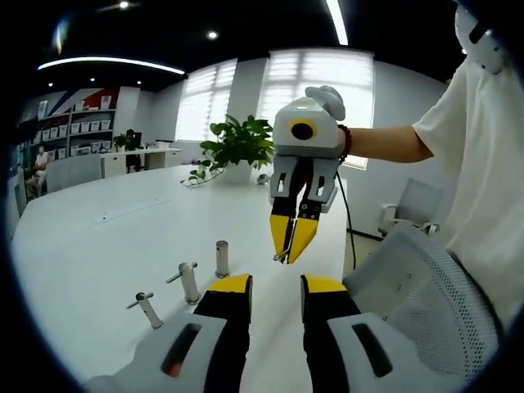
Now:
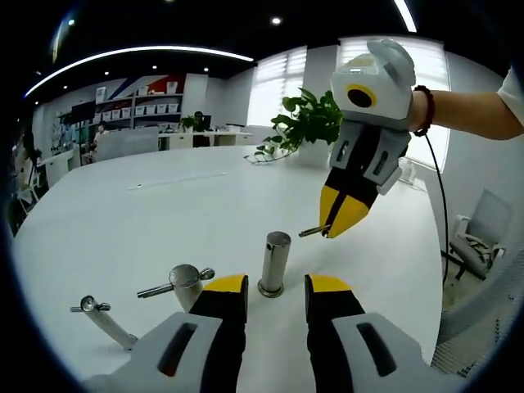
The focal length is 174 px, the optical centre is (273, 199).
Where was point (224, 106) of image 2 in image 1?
[153, 121]
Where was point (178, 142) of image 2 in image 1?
[112, 162]
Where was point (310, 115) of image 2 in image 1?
[235, 140]
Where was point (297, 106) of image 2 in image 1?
[223, 131]
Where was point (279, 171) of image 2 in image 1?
[210, 192]
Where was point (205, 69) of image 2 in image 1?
[139, 82]
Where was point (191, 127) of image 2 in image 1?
[123, 146]
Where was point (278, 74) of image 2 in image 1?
[207, 88]
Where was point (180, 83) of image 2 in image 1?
[114, 98]
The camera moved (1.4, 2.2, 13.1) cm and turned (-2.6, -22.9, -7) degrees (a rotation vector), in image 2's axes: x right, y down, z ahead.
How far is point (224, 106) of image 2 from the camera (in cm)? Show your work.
In image 1: (153, 121)
Lens distortion: too large to triangulate
Depth by eye ≈ 471.4 cm
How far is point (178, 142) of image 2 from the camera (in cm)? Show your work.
In image 1: (112, 162)
Lens distortion: too large to triangulate
Depth by eye ≈ 235.1 cm
